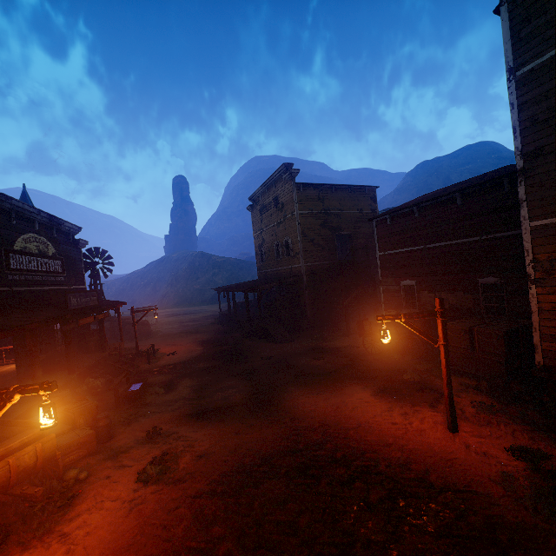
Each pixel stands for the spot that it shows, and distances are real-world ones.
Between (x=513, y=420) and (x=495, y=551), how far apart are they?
166 inches

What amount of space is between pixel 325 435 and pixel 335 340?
33.3 ft

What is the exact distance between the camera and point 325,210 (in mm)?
22000

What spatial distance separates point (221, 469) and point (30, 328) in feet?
26.6

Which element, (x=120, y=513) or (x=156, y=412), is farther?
(x=156, y=412)

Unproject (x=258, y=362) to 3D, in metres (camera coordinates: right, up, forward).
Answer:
(-1.02, -4.41, 14.48)

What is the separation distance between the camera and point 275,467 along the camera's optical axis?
642 centimetres

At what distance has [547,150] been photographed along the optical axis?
23.0 ft

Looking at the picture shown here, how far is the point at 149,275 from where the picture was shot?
79375mm

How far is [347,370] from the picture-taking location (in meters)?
12.0

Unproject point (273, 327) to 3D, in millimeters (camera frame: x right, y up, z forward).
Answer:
(-334, -3487, 19406)

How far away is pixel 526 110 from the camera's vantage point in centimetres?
731

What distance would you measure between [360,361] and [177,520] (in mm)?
9570

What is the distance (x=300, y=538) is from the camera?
15.2 ft

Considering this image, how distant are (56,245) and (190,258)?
197 feet

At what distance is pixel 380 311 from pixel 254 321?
31.6 feet

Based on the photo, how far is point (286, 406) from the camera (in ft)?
30.7

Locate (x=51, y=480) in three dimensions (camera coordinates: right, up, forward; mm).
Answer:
(-5015, -4495, 6160)

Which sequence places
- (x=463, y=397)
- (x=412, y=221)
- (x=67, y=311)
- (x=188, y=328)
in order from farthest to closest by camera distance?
(x=188, y=328) → (x=412, y=221) → (x=67, y=311) → (x=463, y=397)

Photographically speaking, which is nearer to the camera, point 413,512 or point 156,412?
point 413,512

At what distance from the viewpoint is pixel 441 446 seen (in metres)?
6.48

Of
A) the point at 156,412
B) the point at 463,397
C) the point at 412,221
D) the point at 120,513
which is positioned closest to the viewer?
the point at 120,513

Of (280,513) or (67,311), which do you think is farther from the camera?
(67,311)
